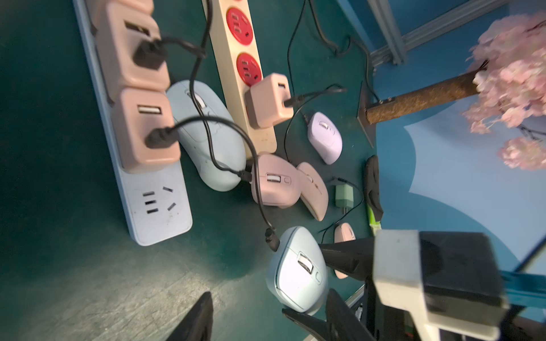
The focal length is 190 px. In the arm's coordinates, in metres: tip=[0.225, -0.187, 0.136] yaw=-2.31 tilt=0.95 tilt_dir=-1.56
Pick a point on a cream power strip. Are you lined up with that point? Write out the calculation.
Cream power strip: pixel (232, 33)
Spot straight below the gripper: (175, 253)
Offset right in the picture ≈ 0.034 m
Offset up in the picture ≈ 0.215 m
Picture right, in the arm's axes = (cos(yaw), sin(yaw)) = (cos(-2.31), sin(-2.31)) = (-0.674, -0.739)
Picture up, in the arm's axes = (-sin(yaw), cos(yaw)) = (0.739, -0.674)
Move = offset right × picture right + offset up × picture up = 0.034 × (-0.674, -0.739) + 0.215 × (0.739, -0.674) = (0.136, -0.170) m
New position = tip + move = (0.225, -0.187) + (0.136, -0.170) = (0.361, -0.357) m
Distance to move = √(0.136² + (-0.170)²) = 0.218 m
Lined up (within 0.02 m)? 0.218 ≥ 0.02, so no
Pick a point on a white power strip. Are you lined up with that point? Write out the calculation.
White power strip: pixel (152, 193)
Spot straight below the gripper: (175, 253)
Offset right in the picture ≈ -0.029 m
Offset up in the picture ≈ 0.049 m
Picture right, in the arm's axes = (cos(yaw), sin(yaw)) = (cos(-2.31), sin(-2.31)) = (-0.674, -0.739)
Picture up, in the arm's axes = (-sin(yaw), cos(yaw)) = (0.739, -0.674)
Move = offset right × picture right + offset up × picture up = -0.029 × (-0.674, -0.739) + 0.049 × (0.739, -0.674) = (0.056, -0.012) m
New position = tip + move = (0.225, -0.187) + (0.056, -0.012) = (0.281, -0.199) m
Distance to move = √(0.056² + (-0.012)²) = 0.057 m
Lined up (within 0.02 m)? 0.057 ≥ 0.02, so no
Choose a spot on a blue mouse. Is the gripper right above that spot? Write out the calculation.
Blue mouse: pixel (228, 146)
Spot straight below the gripper: (175, 253)
Offset right in the picture ≈ 0.032 m
Offset up in the picture ≈ 0.097 m
Picture right, in the arm's axes = (cos(yaw), sin(yaw)) = (cos(-2.31), sin(-2.31)) = (-0.674, -0.739)
Picture up, in the arm's axes = (-sin(yaw), cos(yaw)) = (0.739, -0.674)
Move = offset right × picture right + offset up × picture up = 0.032 × (-0.674, -0.739) + 0.097 × (0.739, -0.674) = (0.050, -0.089) m
New position = tip + move = (0.225, -0.187) + (0.050, -0.089) = (0.275, -0.276) m
Distance to move = √(0.050² + (-0.089)²) = 0.102 m
Lined up (within 0.02 m)? 0.102 ≥ 0.02, so no
